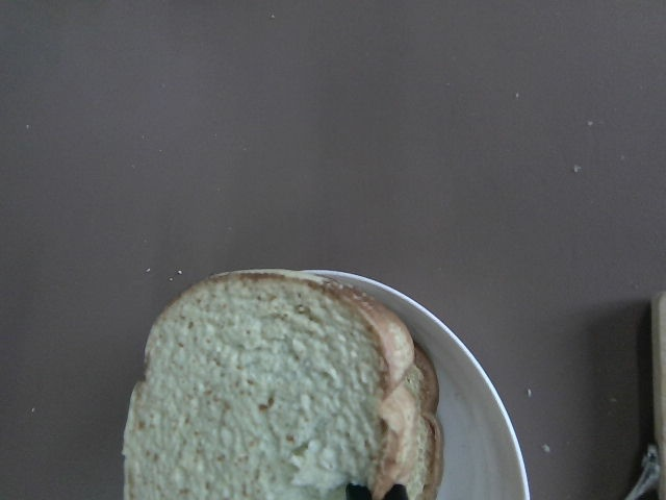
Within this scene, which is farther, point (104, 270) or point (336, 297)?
point (104, 270)

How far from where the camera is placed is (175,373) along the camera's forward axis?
16.4 centimetres

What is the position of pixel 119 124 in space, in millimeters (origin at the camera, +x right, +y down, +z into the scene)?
(-165, -95, 369)

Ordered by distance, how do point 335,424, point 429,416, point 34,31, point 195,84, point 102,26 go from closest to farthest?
point 335,424
point 429,416
point 195,84
point 102,26
point 34,31

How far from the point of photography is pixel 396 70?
276 mm

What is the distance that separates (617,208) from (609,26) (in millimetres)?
89

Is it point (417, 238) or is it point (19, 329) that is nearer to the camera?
point (417, 238)

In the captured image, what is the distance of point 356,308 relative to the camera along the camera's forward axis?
5.81 inches

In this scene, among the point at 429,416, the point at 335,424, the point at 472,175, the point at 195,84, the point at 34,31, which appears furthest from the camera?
the point at 34,31

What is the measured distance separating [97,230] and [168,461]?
25.9 centimetres

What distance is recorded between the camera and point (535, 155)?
0.239 metres

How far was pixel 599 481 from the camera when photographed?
0.211 m

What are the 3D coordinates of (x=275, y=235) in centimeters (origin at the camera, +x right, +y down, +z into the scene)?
(-3.7, -0.8, 29.9)

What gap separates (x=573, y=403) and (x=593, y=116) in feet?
0.444

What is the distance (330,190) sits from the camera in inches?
11.26

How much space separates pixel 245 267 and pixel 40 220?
0.212 metres

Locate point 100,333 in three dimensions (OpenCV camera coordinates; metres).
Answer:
(-0.173, 0.063, 0.355)

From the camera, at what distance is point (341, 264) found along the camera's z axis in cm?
27.8

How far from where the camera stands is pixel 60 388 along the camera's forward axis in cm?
36.9

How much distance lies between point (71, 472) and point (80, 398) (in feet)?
0.178

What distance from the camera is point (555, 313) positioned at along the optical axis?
22.8cm

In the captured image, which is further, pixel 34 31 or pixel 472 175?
pixel 34 31

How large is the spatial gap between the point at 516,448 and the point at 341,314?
5.09 inches
